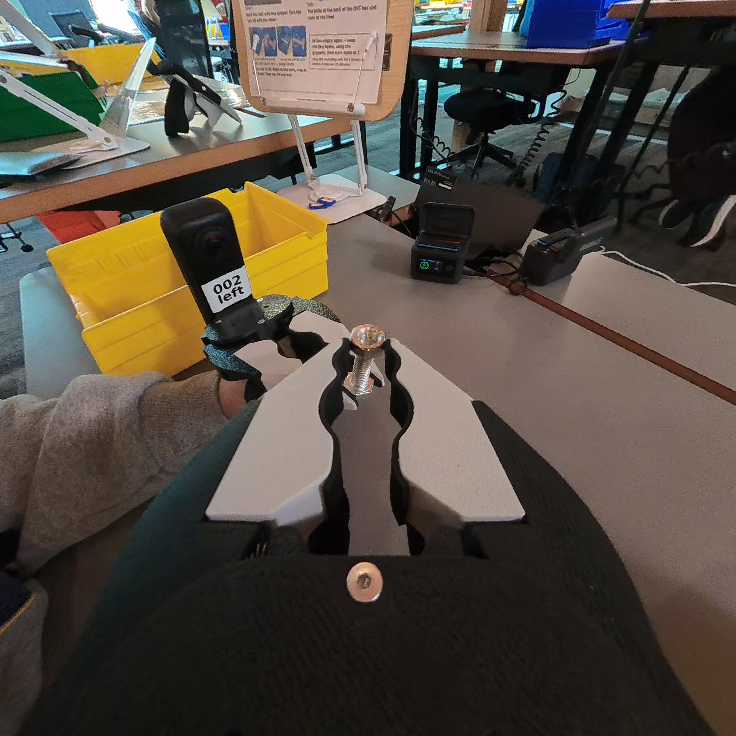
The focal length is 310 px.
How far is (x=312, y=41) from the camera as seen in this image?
0.502m

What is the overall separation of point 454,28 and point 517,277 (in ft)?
8.531

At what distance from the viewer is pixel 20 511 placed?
9.74 inches

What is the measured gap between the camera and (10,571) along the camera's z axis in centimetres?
24.5

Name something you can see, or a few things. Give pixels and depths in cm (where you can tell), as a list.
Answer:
- thread [360, 364]
- printed sheet [318, 51]: 50.5 cm

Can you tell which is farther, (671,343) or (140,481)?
(671,343)

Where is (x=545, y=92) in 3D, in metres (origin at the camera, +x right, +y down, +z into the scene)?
(0.763, -1.182, 1.326)

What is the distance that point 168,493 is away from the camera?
0.225 feet

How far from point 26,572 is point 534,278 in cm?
62.2

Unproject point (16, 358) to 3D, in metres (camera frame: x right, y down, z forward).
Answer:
(-1.573, -0.042, 1.383)

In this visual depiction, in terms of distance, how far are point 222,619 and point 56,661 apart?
305mm

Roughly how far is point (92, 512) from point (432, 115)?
2.711m

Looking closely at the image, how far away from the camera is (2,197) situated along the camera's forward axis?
0.479m

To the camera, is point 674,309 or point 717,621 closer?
point 717,621

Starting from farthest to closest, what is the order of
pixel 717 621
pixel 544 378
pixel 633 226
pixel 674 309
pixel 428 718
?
pixel 633 226, pixel 674 309, pixel 544 378, pixel 717 621, pixel 428 718

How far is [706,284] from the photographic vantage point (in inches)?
56.59

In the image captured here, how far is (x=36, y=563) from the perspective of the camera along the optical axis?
246 mm

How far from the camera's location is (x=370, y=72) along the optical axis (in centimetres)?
48.4
